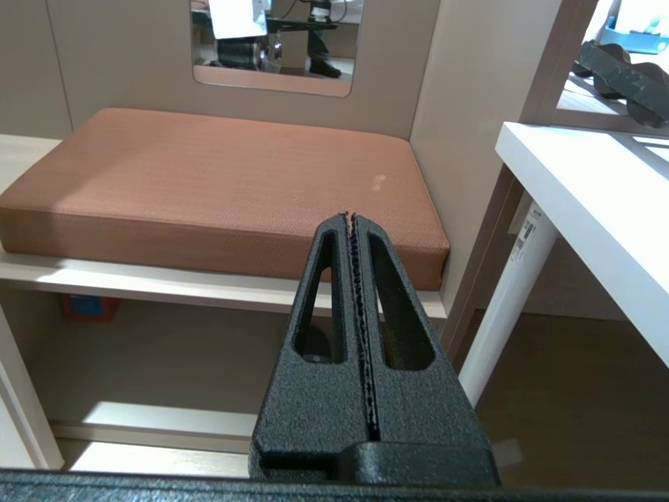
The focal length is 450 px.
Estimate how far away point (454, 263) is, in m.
0.644
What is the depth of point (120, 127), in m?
0.895
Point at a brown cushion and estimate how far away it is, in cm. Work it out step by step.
Pixel: (219, 180)
Endpoints: (21, 176), (437, 214)
Size in pixels = √((437 - 21)² + (214 - 176)²) = 418 px
Actual size ≈ 66.4 cm
Depth = focal length × actual size / size in pixels = 450 × 66.4 / 418 = 71.5 cm
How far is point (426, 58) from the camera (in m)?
0.916
